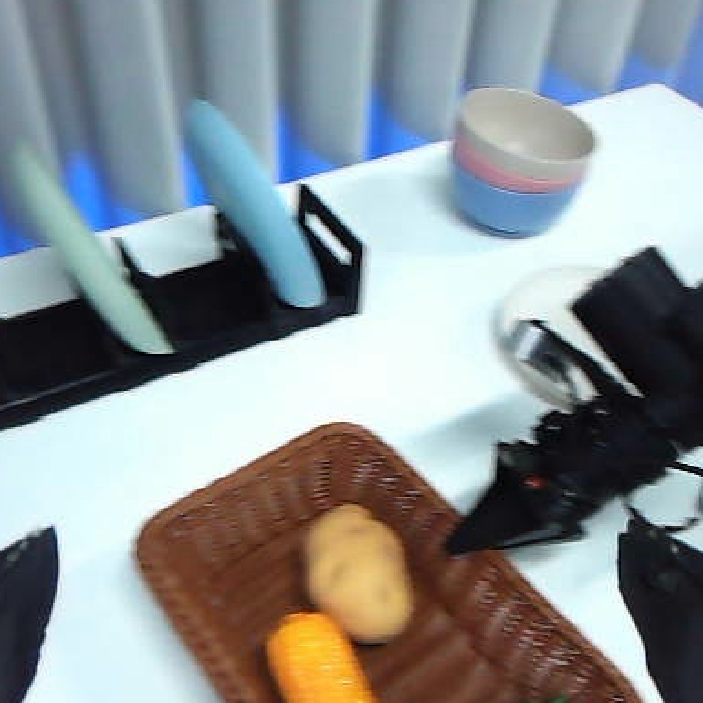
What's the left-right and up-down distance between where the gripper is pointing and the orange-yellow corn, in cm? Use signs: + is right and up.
[-0.7, -26.4]
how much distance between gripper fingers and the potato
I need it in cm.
40.7
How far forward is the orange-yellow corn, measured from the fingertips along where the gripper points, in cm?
26.6
